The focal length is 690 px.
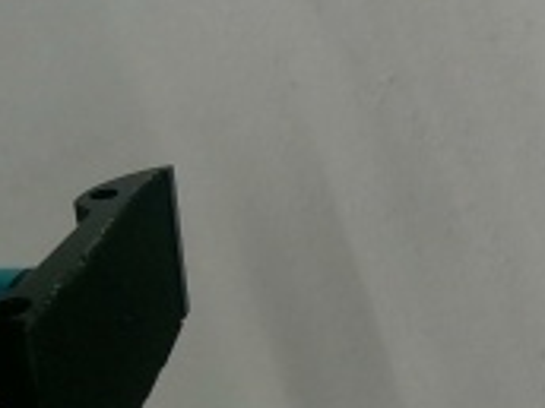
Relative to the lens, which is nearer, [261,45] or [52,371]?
[52,371]

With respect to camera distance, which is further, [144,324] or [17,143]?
[17,143]

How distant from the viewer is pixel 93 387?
0.079 m

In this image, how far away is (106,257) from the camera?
3.27 inches

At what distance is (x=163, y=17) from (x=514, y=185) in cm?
10.9

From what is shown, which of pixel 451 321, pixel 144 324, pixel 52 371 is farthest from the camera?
pixel 451 321

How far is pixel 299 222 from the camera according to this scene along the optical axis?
18.9 centimetres

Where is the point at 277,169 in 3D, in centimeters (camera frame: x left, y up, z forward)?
(-0.2, 1.0, 19.0)

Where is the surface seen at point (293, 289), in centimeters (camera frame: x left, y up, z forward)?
(-0.6, -2.3, 18.8)

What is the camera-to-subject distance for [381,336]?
187 mm

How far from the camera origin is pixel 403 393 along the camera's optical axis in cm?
18.6

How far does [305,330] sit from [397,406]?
0.106ft

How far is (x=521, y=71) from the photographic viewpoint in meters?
0.190

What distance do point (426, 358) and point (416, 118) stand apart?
2.62 inches

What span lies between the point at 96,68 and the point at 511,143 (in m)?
0.117

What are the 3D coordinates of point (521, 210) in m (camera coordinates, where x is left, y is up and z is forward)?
(-0.071, -0.002, 0.187)

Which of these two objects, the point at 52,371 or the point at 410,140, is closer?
the point at 52,371

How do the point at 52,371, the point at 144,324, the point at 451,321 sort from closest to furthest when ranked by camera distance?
the point at 52,371, the point at 144,324, the point at 451,321

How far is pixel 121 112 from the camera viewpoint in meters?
0.192

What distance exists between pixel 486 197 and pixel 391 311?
42 millimetres

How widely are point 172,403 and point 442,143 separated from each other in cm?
10.0

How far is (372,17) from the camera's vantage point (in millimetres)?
192

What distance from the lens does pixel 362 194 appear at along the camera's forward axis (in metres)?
0.189
